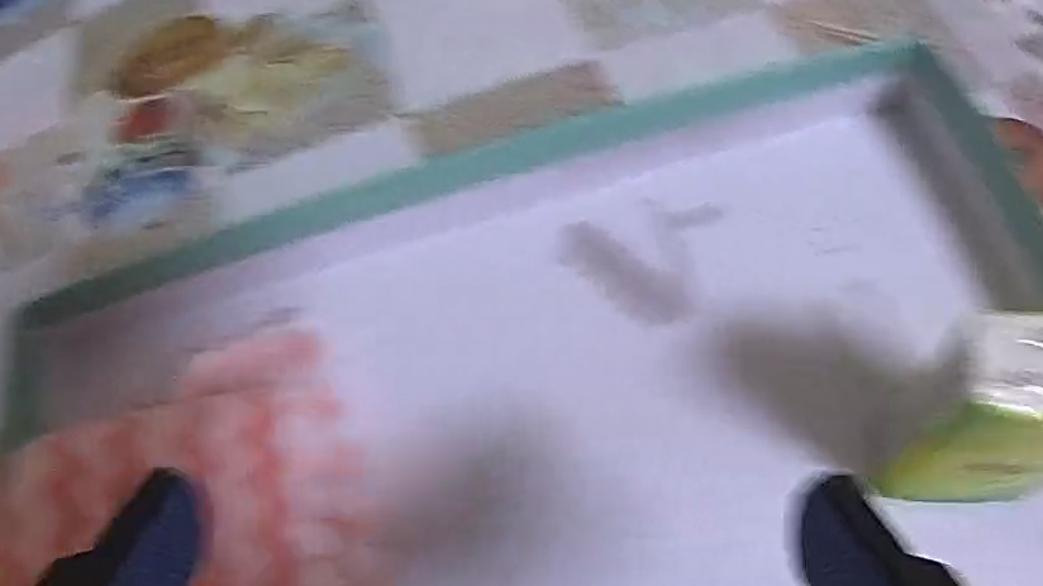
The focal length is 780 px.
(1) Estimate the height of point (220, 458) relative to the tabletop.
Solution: roughly 3.4 centimetres
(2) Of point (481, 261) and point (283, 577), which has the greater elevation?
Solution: point (283, 577)
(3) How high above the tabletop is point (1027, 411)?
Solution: roughly 6.6 centimetres
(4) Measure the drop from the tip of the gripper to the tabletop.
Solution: roughly 7.0 centimetres
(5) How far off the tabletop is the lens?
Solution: roughly 20.1 centimetres
